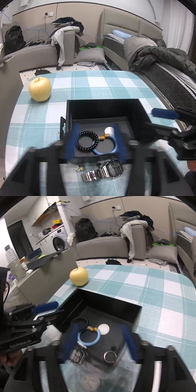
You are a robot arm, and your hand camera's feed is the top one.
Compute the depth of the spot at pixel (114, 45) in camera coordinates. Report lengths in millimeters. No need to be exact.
1195 millimetres.

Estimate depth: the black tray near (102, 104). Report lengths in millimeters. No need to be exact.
210 millimetres.

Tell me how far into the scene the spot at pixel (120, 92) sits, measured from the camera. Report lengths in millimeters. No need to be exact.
353 millimetres.

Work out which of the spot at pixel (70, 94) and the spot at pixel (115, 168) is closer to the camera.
The spot at pixel (115, 168).

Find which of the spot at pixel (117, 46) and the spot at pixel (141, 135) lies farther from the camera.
The spot at pixel (117, 46).

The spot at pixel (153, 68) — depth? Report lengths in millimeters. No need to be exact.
645 millimetres.

